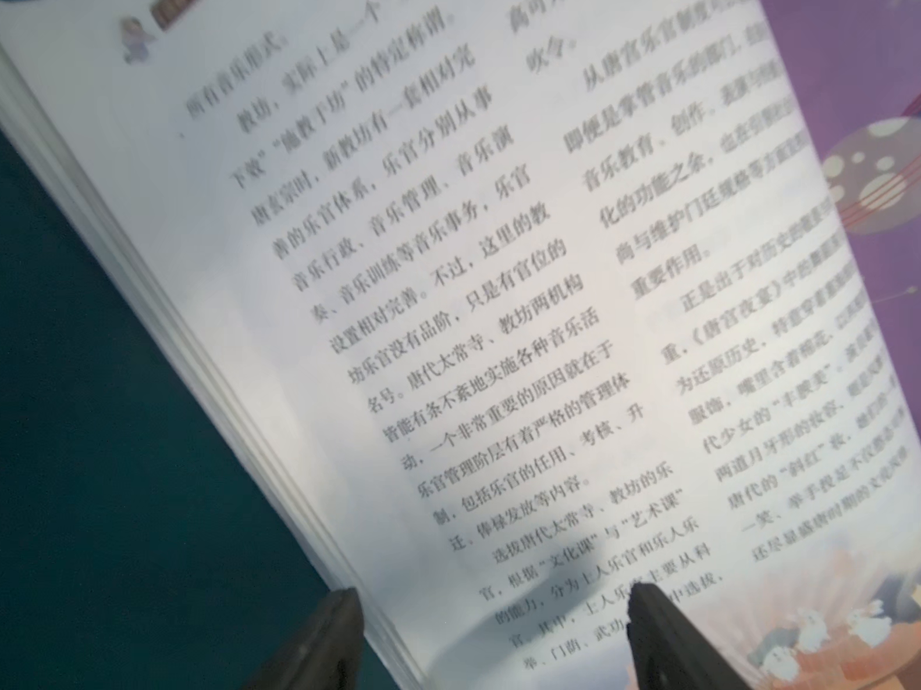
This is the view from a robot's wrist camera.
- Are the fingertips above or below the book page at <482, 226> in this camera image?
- Below.
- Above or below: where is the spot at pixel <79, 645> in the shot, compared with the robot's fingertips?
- Below.
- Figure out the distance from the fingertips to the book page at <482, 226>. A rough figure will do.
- 8 centimeters.
